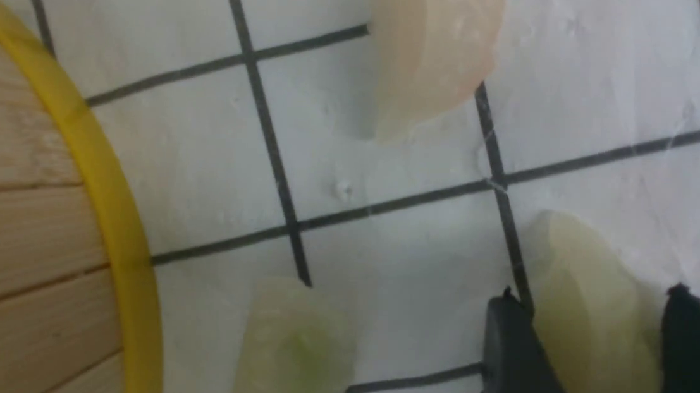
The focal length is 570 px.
point (346, 184) range from camera: 0.135 meters
distance camera to point (597, 165): 0.126 meters
point (97, 41) depth value: 0.144 meters
camera range to point (391, 298): 0.135 meters
